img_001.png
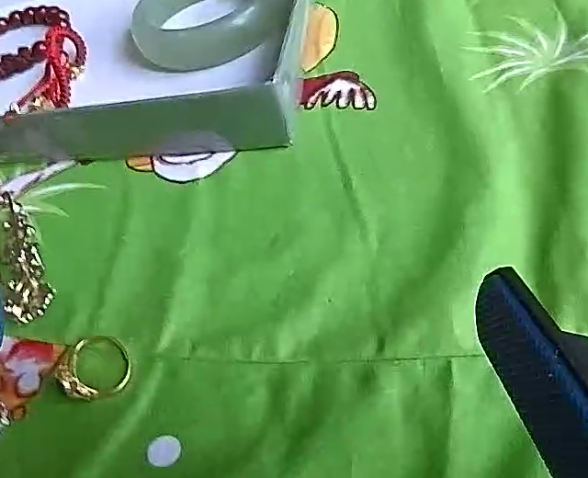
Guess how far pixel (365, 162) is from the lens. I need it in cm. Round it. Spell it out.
twenty centimetres
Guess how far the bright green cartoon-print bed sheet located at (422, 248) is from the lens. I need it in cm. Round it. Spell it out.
eighteen centimetres
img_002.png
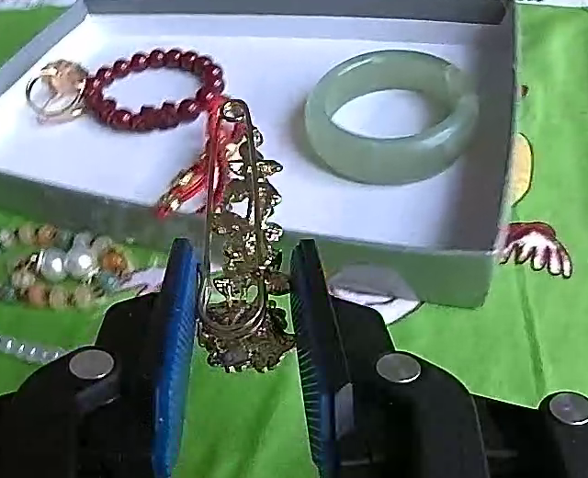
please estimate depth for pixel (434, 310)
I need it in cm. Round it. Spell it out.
twenty centimetres
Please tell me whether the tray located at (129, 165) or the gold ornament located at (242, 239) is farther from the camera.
the tray
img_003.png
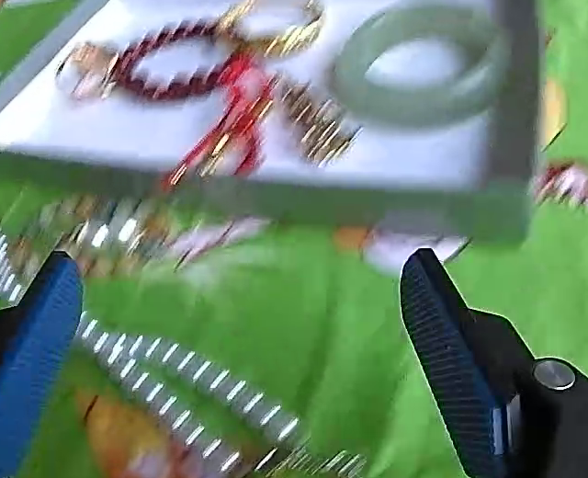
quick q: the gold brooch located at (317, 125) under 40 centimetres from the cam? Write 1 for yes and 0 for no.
1
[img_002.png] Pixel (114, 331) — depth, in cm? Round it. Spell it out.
nine centimetres
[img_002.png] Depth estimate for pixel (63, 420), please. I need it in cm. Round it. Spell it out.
seven centimetres
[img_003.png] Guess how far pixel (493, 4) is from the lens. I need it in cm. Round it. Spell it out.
twenty-seven centimetres
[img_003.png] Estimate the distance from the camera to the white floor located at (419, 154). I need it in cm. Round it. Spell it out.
twenty-three centimetres
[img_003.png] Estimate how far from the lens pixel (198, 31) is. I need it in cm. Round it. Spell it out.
thirty-two centimetres
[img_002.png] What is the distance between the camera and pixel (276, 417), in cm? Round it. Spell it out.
eighteen centimetres
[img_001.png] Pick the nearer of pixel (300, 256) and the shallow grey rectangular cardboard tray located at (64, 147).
pixel (300, 256)
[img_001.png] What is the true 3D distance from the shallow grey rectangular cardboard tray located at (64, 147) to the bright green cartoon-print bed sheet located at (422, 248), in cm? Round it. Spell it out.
fifteen centimetres
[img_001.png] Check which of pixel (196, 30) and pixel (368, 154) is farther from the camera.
pixel (196, 30)
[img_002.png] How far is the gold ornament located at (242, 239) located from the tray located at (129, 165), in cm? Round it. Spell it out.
sixteen centimetres
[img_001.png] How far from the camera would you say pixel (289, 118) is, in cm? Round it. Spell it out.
twenty-one centimetres
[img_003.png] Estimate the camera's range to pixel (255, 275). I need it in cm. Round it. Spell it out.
twenty-one centimetres
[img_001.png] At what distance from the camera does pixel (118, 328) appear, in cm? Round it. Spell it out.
eighteen centimetres
